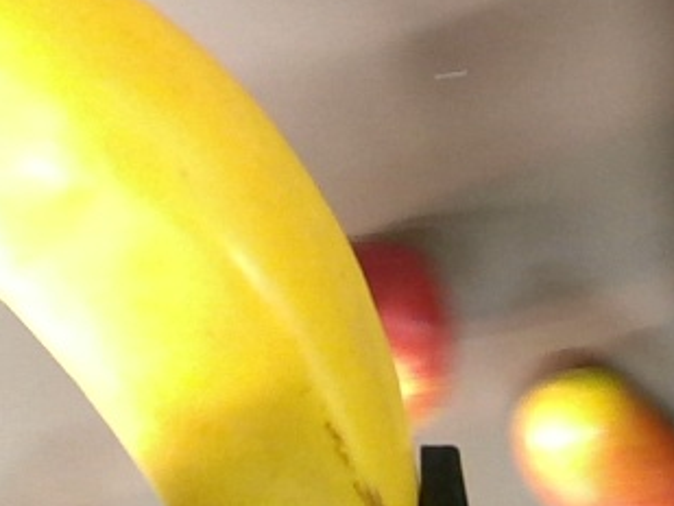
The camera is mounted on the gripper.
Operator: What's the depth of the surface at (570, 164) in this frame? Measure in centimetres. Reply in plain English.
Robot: The surface at (570, 164) appears at a camera distance of 32.3 cm.
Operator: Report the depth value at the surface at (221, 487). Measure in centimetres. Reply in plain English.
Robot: The camera depth at the surface at (221, 487) is 11.2 cm.
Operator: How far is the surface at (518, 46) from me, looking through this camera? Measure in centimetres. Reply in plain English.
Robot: The distance between the camera and the surface at (518, 46) comes out to 29.7 cm.
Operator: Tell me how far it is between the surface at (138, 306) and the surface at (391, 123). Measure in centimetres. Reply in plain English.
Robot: The surface at (391, 123) lies at a distance from the surface at (138, 306) of about 22.8 cm.
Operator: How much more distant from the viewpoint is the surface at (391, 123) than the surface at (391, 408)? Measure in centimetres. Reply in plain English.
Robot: Seen from the camera, the surface at (391, 123) lies further off than the surface at (391, 408) by about 19.8 cm.
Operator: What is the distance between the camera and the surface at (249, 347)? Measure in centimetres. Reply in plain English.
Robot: The surface at (249, 347) appears at a camera distance of 10.2 cm.
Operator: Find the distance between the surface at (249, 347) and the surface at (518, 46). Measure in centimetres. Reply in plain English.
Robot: distance from the surface at (249, 347) to the surface at (518, 46) is roughly 22.6 cm
